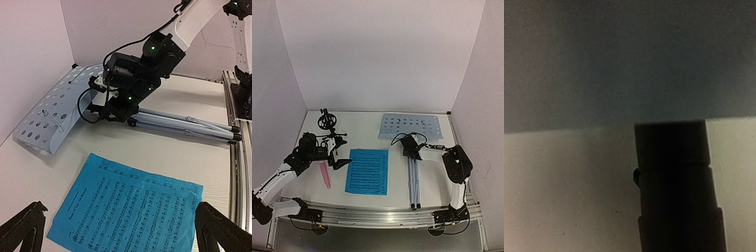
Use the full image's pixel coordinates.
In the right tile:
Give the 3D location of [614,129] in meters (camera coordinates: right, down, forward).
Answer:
(-0.007, 0.001, 0.134)

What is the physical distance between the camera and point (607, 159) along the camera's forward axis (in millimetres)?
130

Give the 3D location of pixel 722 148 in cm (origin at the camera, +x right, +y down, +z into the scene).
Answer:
(3.9, 0.9, 12.6)

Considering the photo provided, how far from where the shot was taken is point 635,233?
12.0 centimetres

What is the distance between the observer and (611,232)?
122 millimetres

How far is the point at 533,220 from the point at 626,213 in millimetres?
42

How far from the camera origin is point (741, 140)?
126 mm

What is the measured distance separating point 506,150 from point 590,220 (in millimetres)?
52

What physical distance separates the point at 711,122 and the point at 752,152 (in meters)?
0.022

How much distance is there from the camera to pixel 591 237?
0.401ft

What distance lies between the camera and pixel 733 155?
125 mm

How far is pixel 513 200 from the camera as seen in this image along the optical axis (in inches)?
5.16

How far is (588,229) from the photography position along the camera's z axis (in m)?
0.123
